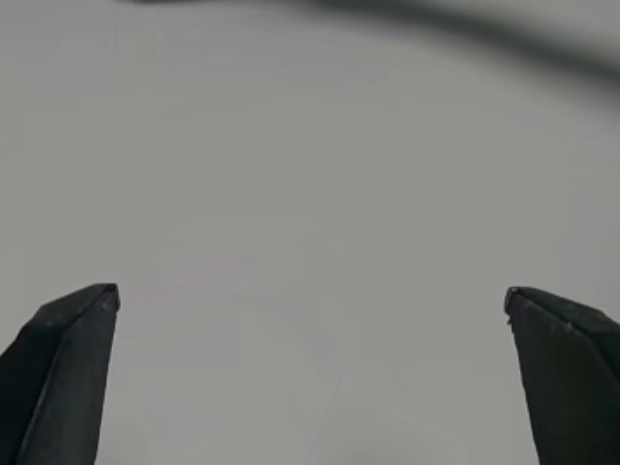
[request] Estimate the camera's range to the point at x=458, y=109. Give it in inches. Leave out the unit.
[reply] 13.9
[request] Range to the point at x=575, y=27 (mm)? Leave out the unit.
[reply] 446
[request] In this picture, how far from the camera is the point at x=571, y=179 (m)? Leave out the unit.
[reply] 0.307
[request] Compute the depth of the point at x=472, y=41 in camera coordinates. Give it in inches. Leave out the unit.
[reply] 16.6
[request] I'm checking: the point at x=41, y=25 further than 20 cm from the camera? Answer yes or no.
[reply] yes
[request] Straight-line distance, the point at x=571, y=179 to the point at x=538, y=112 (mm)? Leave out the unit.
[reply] 60
